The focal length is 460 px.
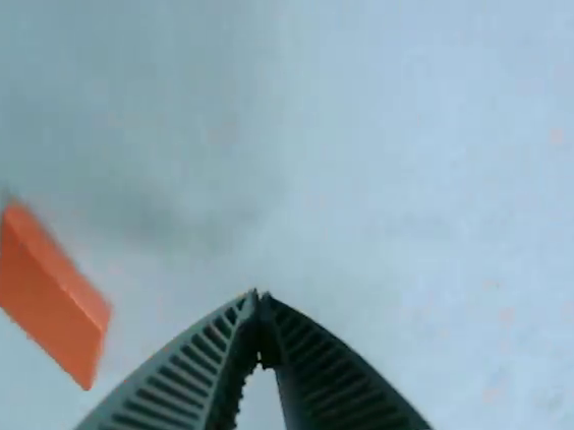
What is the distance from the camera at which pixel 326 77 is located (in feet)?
0.394

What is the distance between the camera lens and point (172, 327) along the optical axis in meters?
0.162

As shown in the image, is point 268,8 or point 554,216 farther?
point 554,216

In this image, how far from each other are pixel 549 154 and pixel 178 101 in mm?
104

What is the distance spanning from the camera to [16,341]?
0.540ft

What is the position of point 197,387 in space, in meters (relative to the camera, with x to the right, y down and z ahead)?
(-0.018, 0.034, 0.090)

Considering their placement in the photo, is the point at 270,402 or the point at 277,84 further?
the point at 270,402

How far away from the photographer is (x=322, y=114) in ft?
0.409

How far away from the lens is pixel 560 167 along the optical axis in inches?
5.24

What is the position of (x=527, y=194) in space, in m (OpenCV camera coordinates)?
(0.072, -0.006, 0.137)

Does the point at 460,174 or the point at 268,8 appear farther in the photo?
the point at 460,174

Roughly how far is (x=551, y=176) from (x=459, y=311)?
5.4 cm

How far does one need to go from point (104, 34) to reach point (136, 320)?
93mm

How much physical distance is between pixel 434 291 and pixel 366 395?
74 mm

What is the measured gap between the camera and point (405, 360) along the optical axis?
173mm

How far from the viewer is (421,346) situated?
16.9cm

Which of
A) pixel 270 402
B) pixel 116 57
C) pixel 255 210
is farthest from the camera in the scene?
pixel 270 402

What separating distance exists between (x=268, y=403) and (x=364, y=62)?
0.441ft

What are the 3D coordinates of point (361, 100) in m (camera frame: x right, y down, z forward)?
(0.020, -0.030, 0.123)

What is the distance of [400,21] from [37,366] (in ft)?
0.555

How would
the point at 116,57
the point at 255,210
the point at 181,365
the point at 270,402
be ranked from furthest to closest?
the point at 270,402, the point at 255,210, the point at 116,57, the point at 181,365

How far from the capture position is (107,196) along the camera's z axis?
0.137 m

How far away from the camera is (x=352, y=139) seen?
0.128m
